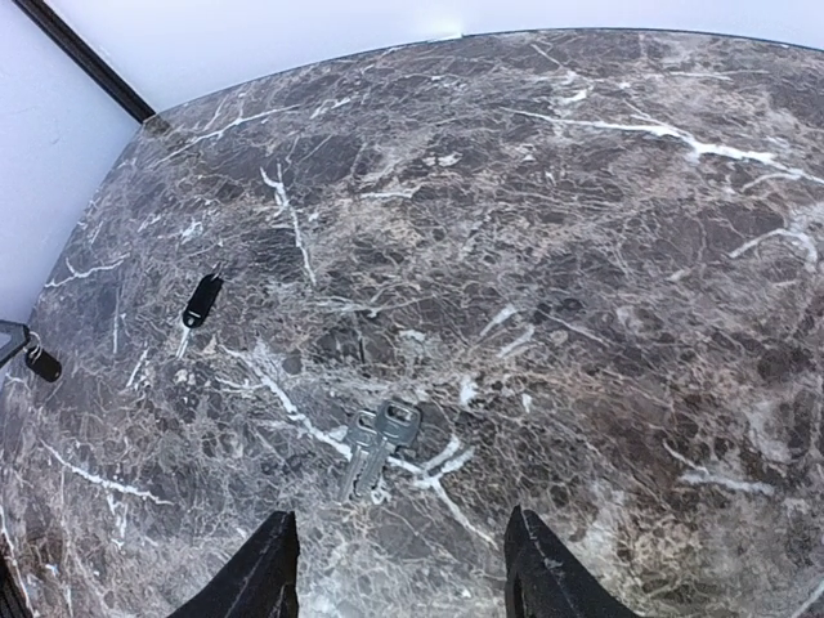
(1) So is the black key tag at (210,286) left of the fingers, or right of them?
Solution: Looks like left.
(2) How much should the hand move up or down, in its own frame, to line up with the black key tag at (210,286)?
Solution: Move 1.6 inches down.
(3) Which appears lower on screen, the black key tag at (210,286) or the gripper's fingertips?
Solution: The gripper's fingertips are lower in the photo.
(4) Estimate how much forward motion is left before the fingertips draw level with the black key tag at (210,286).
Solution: 9.8 inches from the fingertips.
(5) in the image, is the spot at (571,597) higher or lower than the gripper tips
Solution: The spot at (571,597) is lower in the image.
